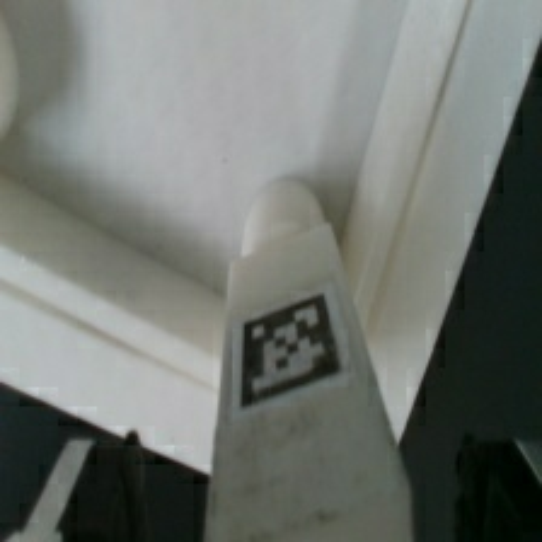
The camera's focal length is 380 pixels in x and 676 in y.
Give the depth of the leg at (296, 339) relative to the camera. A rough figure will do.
9 centimeters.
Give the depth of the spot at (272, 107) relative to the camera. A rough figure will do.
14 centimeters.
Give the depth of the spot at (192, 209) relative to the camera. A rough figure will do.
14 centimeters.
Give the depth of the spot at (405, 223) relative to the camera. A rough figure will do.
12 centimeters.
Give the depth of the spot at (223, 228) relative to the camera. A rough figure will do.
15 centimeters.
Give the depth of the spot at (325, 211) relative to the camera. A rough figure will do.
15 centimeters.
